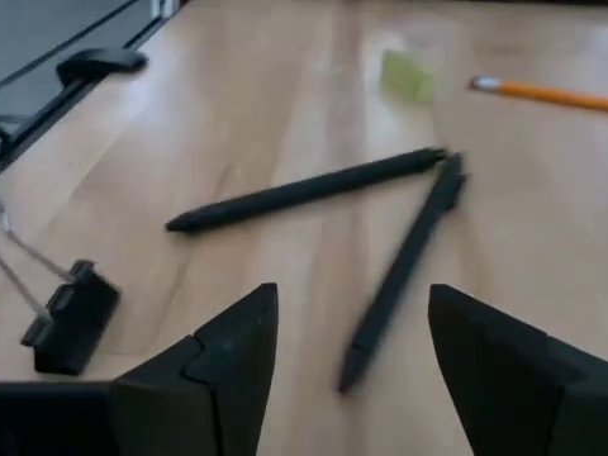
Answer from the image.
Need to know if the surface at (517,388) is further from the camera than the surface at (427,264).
No

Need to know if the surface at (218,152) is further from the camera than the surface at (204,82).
No

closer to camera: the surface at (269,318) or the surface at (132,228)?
The surface at (269,318)

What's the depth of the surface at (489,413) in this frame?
7.5 cm

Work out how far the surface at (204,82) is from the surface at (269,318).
24.1 cm

